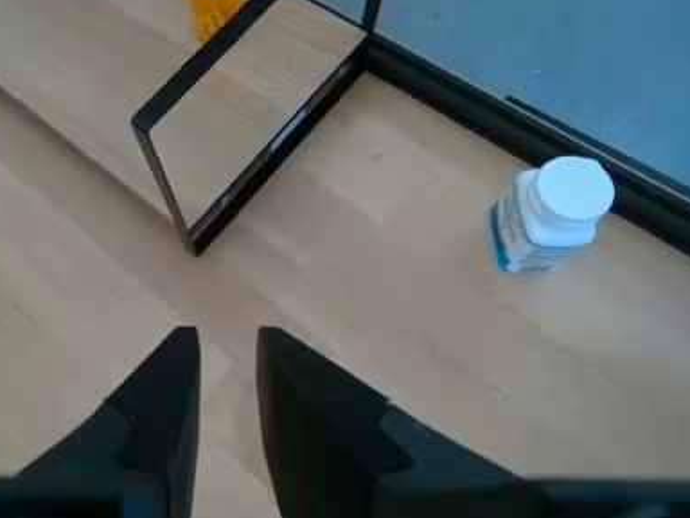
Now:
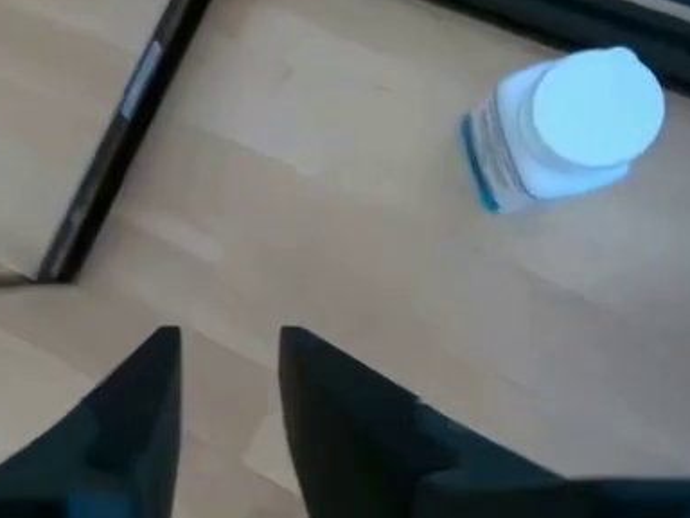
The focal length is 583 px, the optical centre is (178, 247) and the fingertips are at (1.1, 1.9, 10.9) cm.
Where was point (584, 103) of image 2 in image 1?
[568, 180]
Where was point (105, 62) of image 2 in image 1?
[267, 113]
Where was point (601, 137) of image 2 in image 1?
[576, 201]
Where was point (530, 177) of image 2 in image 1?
[532, 229]
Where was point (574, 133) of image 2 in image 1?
[560, 197]
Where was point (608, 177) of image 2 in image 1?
[582, 237]
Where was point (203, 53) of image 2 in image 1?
[324, 130]
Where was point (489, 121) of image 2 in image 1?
[509, 199]
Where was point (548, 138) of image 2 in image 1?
[543, 196]
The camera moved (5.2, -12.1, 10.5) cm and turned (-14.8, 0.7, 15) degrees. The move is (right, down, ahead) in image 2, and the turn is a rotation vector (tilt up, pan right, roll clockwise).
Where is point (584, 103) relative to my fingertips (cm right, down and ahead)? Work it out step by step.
Match in image 1: (568, 180)
Lens distortion: small
With the camera's turn undone = (568, 180) rotated by (14.8, -0.7, -15) degrees = (539, -88)
Parallax in y = -88 - 103 = -191 px
Pixels from centre = -88 - 247 = -335 px
Depth = (focal length * move down - pixels from centre * move ahead) / parallax = (583 * (-12.1) - (-335) * 10.5) / (-191) = (-7054.3 - (-3517.5)) / (-191) = -3536.8 / (-191) = 18.5 cm
Right of the camera: about 13.1 cm
Down from the camera: about -4.6 cm
From the fingertips = (right, down, depth) - fingertips = (13.1, -4.6, 18.5) - (1.1, 1.9, 10.9) = (12.0, -6.5, 7.6) cm
Between the fingers? no
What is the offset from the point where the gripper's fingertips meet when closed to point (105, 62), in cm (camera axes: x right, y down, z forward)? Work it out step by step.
Match in image 1: (267, 113)
Lens distortion: small
With the camera's turn undone = (267, 113) rotated by (14.8, -0.7, -15) degrees = (206, -78)
Parallax in y = -78 - 62 = -140 px
Pixels from centre = -78 - 247 = -325 px
Depth = (focal length * move down - pixels from centre * move ahead) / parallax = (583 * (-12.1) - (-325) * 10.5) / (-140) = (-7054.3 - (-3412.5)) / (-140) = -3641.8 / (-140) = 26.0 cm
Right of the camera = (x - centre x) * depth / focal length = (105 - 178) * 26.0 / 583 = -3.3 cm
Down from the camera = (y - centre y) * depth / focal length = (62 - 247) * 26.0 / 583 = -8.3 cm
From the fingertips = (right, down, depth) - fingertips = (-3.3, -8.3, 26.0) - (1.1, 1.9, 10.9) = (-4.4, -10.2, 15.1) cm
Between the fingers? no
